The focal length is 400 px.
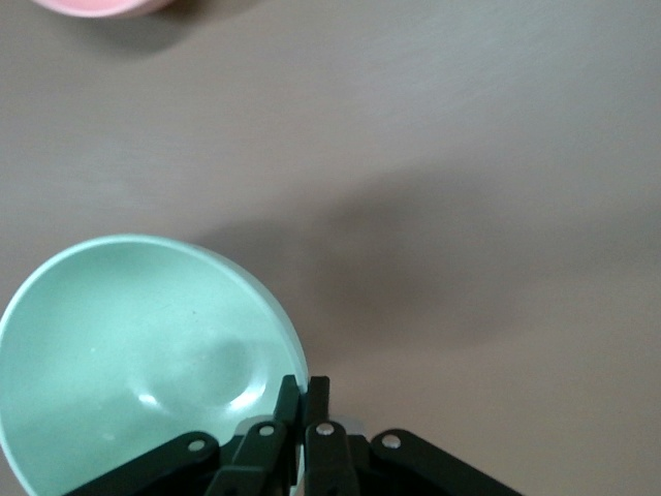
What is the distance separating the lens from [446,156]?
0.860ft

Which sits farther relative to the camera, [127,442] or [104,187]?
[104,187]

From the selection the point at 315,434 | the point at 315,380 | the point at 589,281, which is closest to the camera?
the point at 315,434

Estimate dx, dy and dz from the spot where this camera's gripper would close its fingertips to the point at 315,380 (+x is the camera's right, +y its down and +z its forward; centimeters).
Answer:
(0.4, -0.9, -1.0)

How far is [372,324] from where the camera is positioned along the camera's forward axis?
304 mm

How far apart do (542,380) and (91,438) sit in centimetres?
28.6

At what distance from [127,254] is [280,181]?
0.491 feet

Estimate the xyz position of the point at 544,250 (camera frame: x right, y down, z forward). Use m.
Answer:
(0.143, 0.001, 0.268)

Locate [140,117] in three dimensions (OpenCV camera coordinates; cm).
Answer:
(-14.0, -9.6, 28.9)

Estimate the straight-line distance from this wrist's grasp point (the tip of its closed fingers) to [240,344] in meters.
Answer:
0.040

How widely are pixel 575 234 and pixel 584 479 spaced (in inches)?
7.85

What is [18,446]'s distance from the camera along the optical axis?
143 mm

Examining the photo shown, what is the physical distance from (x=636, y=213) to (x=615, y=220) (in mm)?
13

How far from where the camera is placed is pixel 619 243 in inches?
10.18

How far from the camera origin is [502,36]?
0.780 feet

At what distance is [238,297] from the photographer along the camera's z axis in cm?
17.2

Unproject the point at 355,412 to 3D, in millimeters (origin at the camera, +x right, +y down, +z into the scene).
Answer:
(19, 134, 328)

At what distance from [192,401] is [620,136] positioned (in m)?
0.286

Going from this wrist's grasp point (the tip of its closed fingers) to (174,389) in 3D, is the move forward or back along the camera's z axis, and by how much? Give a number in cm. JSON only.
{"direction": "forward", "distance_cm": 2.3}

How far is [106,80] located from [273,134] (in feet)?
0.424

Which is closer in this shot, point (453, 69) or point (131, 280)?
point (131, 280)

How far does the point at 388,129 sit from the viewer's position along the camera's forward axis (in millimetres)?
263

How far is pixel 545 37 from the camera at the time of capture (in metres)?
0.234

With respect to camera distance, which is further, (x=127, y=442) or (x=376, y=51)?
(x=376, y=51)

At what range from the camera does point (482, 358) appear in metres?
0.296

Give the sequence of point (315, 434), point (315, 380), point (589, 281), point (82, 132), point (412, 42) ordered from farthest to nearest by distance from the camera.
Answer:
1. point (82, 132)
2. point (589, 281)
3. point (412, 42)
4. point (315, 380)
5. point (315, 434)

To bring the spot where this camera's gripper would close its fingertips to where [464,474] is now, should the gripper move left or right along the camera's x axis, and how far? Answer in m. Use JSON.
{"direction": "right", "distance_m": 0.042}
